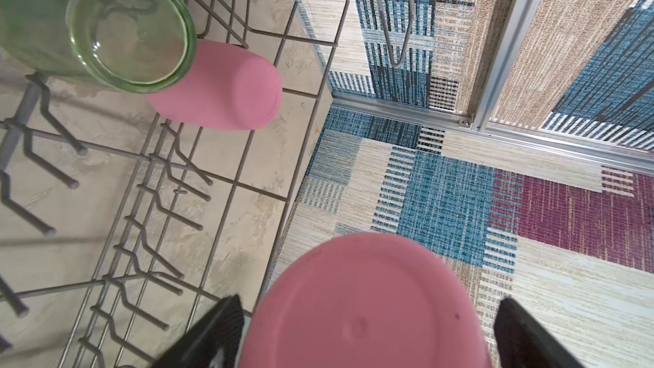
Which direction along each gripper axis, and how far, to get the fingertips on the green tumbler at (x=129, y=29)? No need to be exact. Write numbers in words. Thirteen centimetres left, seven centimetres up, eleven centimetres forward.
